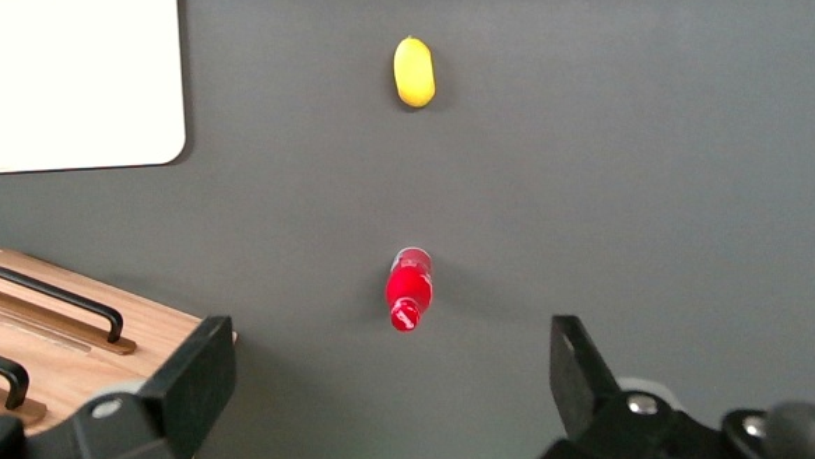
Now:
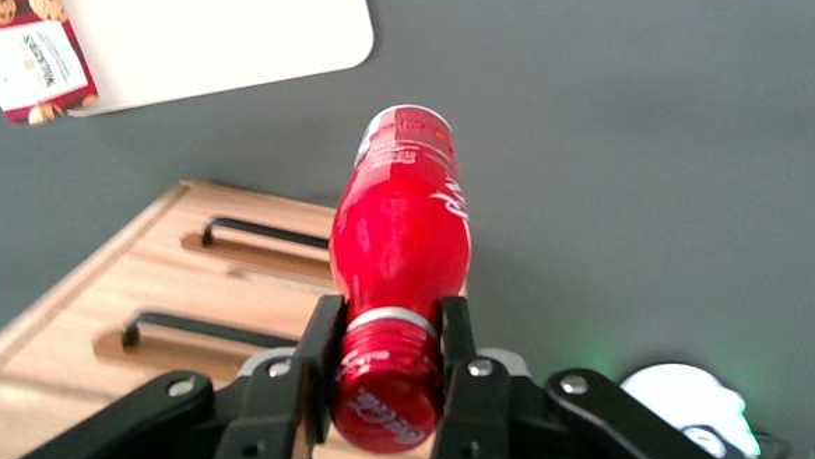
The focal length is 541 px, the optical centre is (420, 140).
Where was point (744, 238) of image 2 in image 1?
[497, 364]
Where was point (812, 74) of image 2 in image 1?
[541, 216]
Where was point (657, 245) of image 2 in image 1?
[419, 363]
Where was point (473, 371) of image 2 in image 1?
on the gripper
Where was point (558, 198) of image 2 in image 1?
[330, 304]
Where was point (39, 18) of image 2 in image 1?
out of view
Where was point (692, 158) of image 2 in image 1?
[447, 280]
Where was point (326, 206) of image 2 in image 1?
[123, 289]
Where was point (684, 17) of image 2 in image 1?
[435, 157]
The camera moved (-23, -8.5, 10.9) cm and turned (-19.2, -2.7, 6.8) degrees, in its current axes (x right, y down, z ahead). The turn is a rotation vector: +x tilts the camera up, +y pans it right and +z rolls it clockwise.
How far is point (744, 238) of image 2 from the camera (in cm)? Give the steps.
In image 1: (497, 364)
Lens distortion: small
With the camera's turn undone = (497, 364) rotated by (19.2, 2.7, -6.8) degrees = (531, 161)
Shift in x = 531 − 744 = -213 px
Pixels from centre = 531 − 420 = 111 px
Depth = (focal length × move right − pixels from centre × move ahead) / shift = (541 × (-23) − 111 × 10.9) / (-213) = (-12443 − 1209.9) / (-213) = -13652.9 / (-213) = 64.1 cm
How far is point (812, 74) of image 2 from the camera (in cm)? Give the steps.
In image 1: (541, 216)
Lens distortion: small
With the camera's turn undone = (541, 216) rotated by (19.2, 2.7, -6.8) degrees = (568, 16)
Shift in x = 568 − 812 = -244 px
Pixels from centre = 568 − 420 = 148 px
Depth = (focal length × move right − pixels from centre × move ahead) / shift = (541 × (-23) − 148 × 10.9) / (-244) = (-12443 − 1613.2) / (-244) = -14056.2 / (-244) = 57.6 cm
